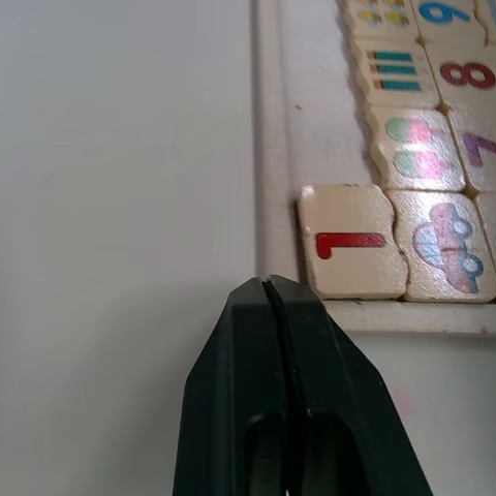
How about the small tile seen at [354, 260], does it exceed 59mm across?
nope
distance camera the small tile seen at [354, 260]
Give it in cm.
The small tile seen at [354, 260] sits about 11.6cm away.
